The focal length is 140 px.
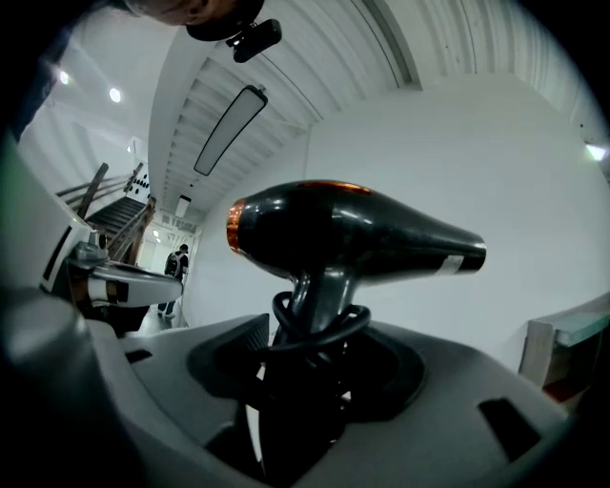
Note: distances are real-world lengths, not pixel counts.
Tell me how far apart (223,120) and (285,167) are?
60.3 centimetres

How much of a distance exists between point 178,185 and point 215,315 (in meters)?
2.23

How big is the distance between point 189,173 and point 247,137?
1.23 meters

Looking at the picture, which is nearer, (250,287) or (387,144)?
(387,144)

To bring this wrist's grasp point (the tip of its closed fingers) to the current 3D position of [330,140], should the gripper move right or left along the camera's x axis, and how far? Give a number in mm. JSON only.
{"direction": "right", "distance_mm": 177}

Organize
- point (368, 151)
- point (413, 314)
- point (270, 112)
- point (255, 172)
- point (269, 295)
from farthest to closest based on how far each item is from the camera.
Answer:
1. point (255, 172)
2. point (270, 112)
3. point (269, 295)
4. point (368, 151)
5. point (413, 314)

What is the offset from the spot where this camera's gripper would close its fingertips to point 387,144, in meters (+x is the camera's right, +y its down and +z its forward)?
(0.423, -0.555, 0.483)

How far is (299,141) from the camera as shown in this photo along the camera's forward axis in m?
1.12

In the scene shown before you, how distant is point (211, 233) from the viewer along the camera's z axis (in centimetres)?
211.4

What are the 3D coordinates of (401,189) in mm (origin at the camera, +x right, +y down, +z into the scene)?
(396, -222, 509)

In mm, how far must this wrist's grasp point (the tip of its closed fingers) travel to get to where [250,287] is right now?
998

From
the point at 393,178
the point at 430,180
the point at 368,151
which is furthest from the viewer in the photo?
the point at 368,151

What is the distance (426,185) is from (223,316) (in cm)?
170.3

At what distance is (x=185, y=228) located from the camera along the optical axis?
11.045 feet

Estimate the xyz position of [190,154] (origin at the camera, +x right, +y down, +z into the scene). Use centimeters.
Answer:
(-145.7, -111.3, 135.5)

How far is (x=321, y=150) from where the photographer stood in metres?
0.89

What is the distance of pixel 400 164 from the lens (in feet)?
1.73

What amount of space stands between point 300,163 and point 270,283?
0.88 m

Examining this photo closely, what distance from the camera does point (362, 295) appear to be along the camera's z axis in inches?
20.04

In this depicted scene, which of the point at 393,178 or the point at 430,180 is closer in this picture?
the point at 430,180

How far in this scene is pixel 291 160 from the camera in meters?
1.10

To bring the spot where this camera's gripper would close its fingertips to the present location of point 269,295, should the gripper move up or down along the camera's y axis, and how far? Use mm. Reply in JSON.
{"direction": "down", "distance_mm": 271}

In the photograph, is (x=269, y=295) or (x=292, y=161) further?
(x=292, y=161)

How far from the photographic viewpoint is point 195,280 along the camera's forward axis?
7.029ft

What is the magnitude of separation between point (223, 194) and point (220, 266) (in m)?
1.36

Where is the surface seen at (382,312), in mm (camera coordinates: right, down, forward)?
(274, 247, 448)

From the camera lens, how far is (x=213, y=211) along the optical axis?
2.45 m
